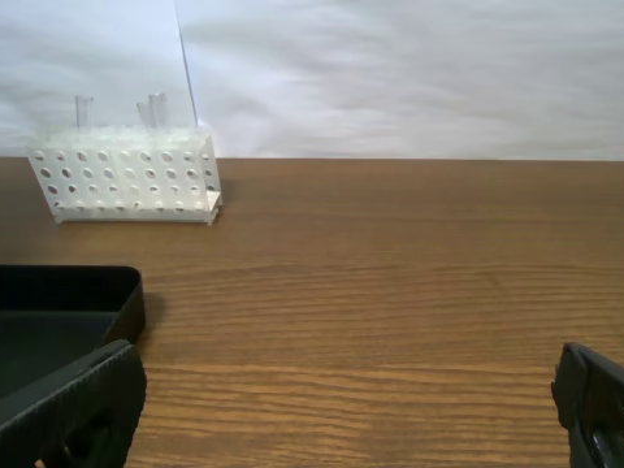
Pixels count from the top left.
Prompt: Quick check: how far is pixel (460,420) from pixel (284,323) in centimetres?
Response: 15.2 centimeters

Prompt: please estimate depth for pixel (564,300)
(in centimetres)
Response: 35.3 centimeters

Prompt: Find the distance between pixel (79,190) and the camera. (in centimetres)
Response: 48.1 centimeters

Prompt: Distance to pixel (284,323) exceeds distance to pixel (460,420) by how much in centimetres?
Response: 8.3 centimeters

